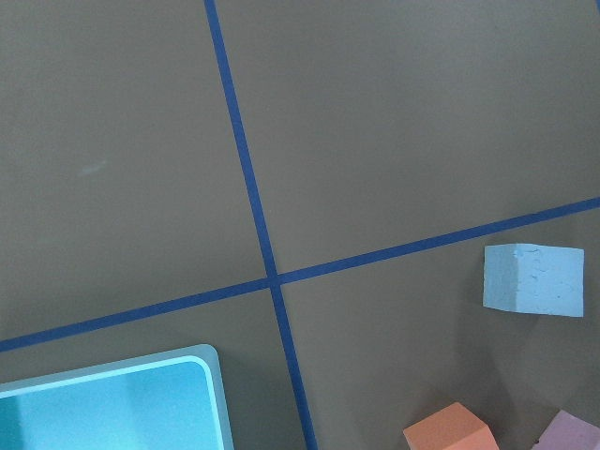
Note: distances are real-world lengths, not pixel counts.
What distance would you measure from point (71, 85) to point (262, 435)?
1.240ft

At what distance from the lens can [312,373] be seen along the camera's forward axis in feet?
1.356

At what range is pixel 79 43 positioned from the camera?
1.377 feet

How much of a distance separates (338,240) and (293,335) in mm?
100

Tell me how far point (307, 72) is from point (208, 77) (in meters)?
0.097

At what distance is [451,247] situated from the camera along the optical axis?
1.414 feet

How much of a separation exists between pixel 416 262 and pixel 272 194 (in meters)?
0.157

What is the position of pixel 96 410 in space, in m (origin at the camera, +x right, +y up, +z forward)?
(-0.186, -0.167, 0.396)

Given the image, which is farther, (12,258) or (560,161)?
(560,161)

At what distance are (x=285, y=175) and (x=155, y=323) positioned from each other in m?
0.186

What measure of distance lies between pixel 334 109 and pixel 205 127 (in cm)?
12.7

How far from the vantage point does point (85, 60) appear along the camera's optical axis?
41.9cm

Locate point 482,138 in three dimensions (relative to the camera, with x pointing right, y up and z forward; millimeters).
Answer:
(184, 90, 440)

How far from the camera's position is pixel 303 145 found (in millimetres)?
427

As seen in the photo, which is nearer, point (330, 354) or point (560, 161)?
point (330, 354)

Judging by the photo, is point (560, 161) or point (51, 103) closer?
point (51, 103)

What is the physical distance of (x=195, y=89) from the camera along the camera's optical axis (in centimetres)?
42.4

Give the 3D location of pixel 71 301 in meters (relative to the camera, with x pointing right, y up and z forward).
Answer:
(-0.212, -0.069, 0.403)

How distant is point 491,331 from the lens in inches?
16.85

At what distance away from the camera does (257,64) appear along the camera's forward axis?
0.430 m

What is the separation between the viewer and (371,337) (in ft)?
1.376
